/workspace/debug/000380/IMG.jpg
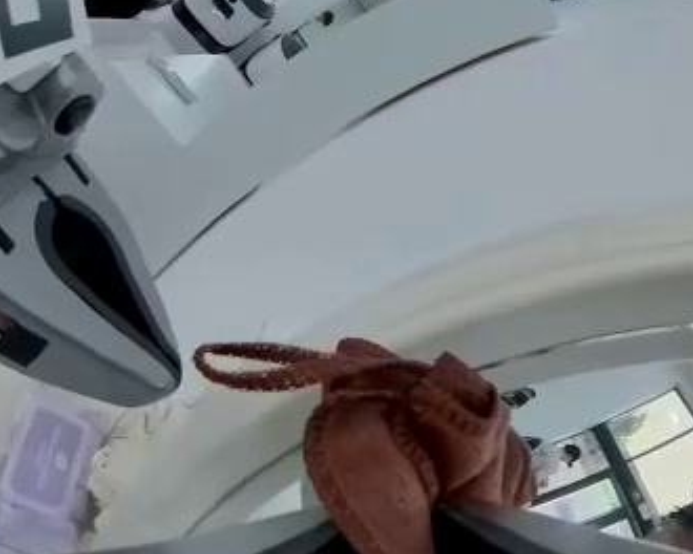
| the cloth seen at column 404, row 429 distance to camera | 8.7 centimeters |
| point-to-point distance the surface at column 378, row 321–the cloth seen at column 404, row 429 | 6.2 centimeters |
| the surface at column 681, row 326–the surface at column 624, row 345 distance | 2.4 centimeters |
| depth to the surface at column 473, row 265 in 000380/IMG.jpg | 13.3 centimeters |
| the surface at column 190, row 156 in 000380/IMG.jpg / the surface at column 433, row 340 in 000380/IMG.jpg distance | 111.8 centimeters |
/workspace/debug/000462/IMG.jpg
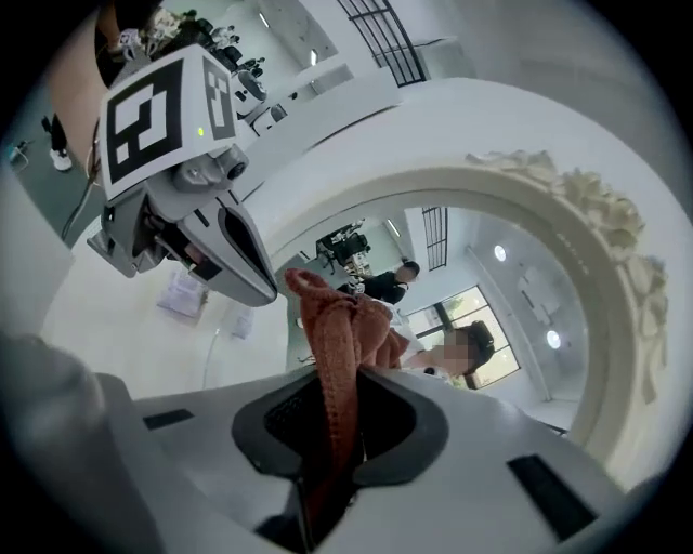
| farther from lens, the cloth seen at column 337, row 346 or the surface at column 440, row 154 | The surface at column 440, row 154 |
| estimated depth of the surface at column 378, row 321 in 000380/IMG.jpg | 14.3 centimeters |
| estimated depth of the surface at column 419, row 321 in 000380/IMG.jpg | 12.8 centimeters |
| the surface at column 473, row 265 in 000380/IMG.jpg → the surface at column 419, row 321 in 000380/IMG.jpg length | 3.6 centimeters |
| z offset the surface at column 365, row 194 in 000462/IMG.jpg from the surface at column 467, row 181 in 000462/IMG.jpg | 8.3 centimeters |
